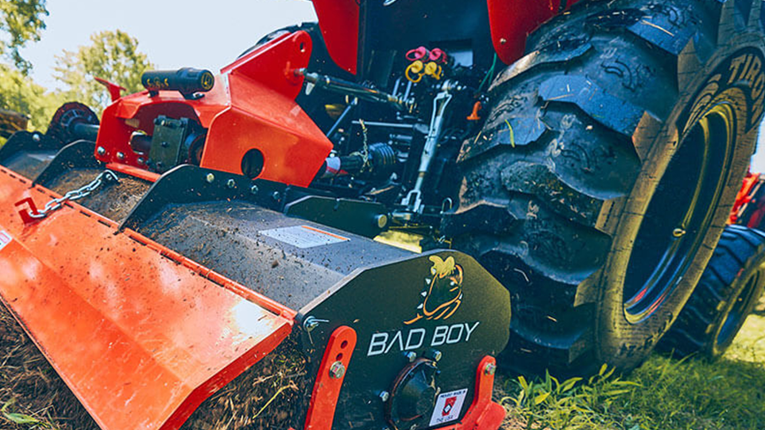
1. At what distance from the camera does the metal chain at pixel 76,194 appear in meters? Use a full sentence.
The metal chain at pixel 76,194 sits 2.18 m from the camera.
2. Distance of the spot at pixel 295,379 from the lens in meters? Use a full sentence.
The spot at pixel 295,379 appears at a camera distance of 1.34 m.
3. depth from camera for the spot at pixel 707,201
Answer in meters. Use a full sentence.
The camera sees the spot at pixel 707,201 at a depth of 2.47 m.
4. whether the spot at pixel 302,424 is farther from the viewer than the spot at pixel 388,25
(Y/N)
N
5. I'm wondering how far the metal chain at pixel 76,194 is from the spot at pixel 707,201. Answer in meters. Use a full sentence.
The Euclidean distance from the spot at pixel 707,201 to the metal chain at pixel 76,194 measures 2.54 m.
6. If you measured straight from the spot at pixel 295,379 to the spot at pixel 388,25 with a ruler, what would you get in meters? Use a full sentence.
The straight-line distance between the spot at pixel 295,379 and the spot at pixel 388,25 is 2.20 m.
